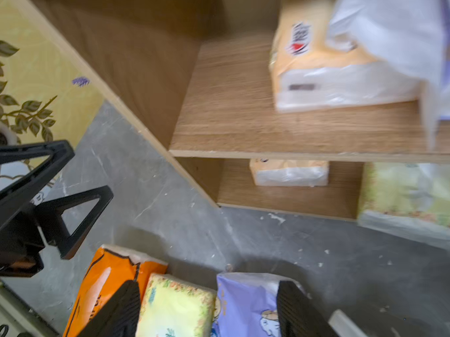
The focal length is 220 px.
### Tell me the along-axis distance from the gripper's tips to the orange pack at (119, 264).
15.2 cm

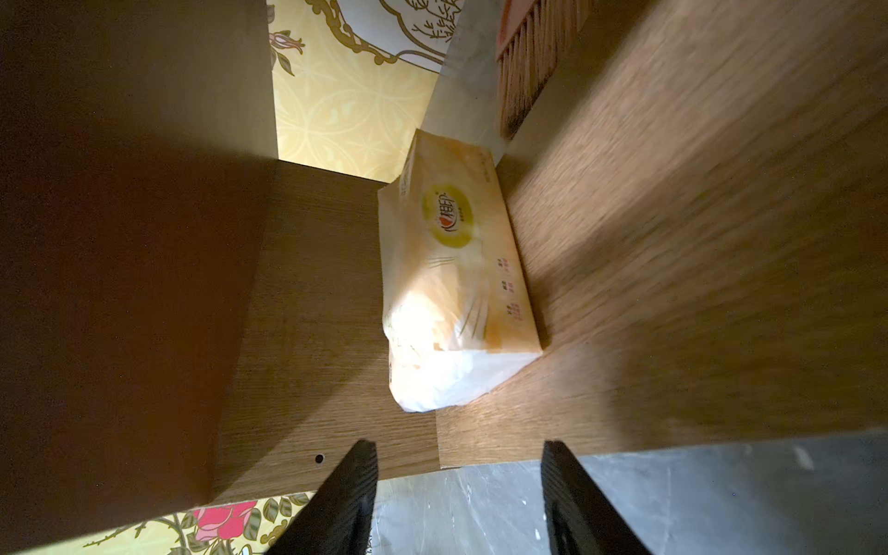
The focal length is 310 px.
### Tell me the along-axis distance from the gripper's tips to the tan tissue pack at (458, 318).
4.5 cm

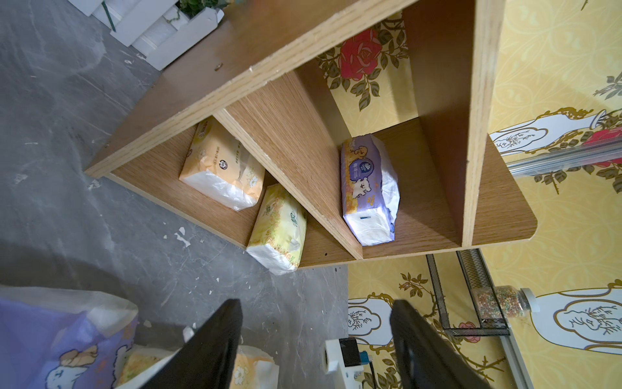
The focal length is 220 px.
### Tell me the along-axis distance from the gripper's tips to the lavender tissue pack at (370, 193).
19.1 cm

